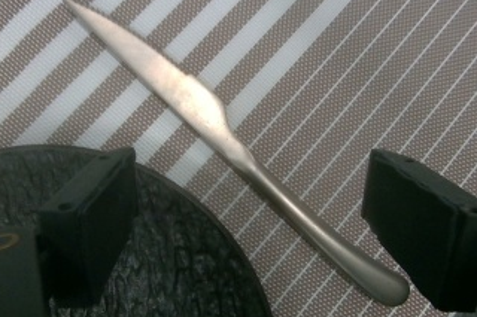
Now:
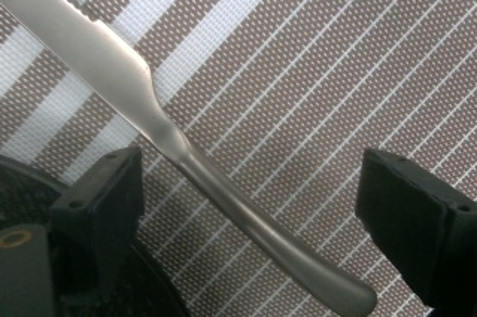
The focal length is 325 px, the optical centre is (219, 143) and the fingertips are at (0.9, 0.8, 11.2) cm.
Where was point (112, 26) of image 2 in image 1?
[197, 78]
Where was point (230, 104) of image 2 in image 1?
[279, 130]
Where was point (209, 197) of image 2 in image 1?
[266, 201]
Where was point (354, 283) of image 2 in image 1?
[389, 275]
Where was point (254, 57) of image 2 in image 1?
[294, 97]
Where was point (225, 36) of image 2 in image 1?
[274, 83]
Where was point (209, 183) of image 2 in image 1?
[266, 189]
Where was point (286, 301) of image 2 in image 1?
[333, 292]
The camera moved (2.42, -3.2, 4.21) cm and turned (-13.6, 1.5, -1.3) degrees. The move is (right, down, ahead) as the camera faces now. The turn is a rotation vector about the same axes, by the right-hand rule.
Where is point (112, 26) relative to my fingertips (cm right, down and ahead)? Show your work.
Same point in image 1: (197, 78)
Lens distortion: small
Without the rotation = (197, 78) rotated by (13.6, -1.5, 1.3) degrees = (189, -9)
Shift in x = 189 − 112 = 77 px
Pixels from centre = 189 − 219 = -30 px
Depth = (focal length × move right − pixels from centre × move ahead) / shift = (325 × 2.42 − (-30) × 4.21) / 77 = (786.5 − (-126.3)) / 77 = 912.8 / 77 = 11.9 cm
Right of the camera = (x − centre x) × depth / focal length = (112 − 219) × 11.9 / 325 = -3.9 cm
Down from the camera = (y − centre y) × depth / focal length = (26 − 143) × 11.9 / 325 = -4.3 cm
From the fingertips = (right, down, depth) − fingertips = (-3.9, -4.3, 11.9) − (0.9, 0.8, 11.2) = (-4.8, -5.1, 0.7) cm
Is that point where the fingertips would close? no
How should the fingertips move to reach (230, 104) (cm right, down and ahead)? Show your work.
Same point in image 1: (279, 130)
Lens distortion: small
Without the rotation = (279, 130) rotated by (13.6, -1.5, 1.3) degrees = (274, 52)
Shift in y = 52 − 104 = -52 px
Pixels from centre = 52 − 143 = -91 px
Depth = (focal length × move down − pixels from centre × move ahead) / shift = (325 × (-3.2) − (-91) × 4.21) / (-52) = (-1040 − (-383.11)) / (-52) = -656.89 / (-52) = 12.6 cm
Right of the camera = (x − centre x) × depth / focal length = (230 − 219) × 12.6 / 325 = 0.4 cm
Down from the camera = (y − centre y) × depth / focal length = (104 − 143) × 12.6 / 325 = -1.5 cm
From the fingertips = (right, down, depth) − fingertips = (0.4, -1.5, 12.6) − (0.9, 0.8, 11.2) = (-0.5, -2.3, 1.4) cm
Is that point where the fingertips would close? no
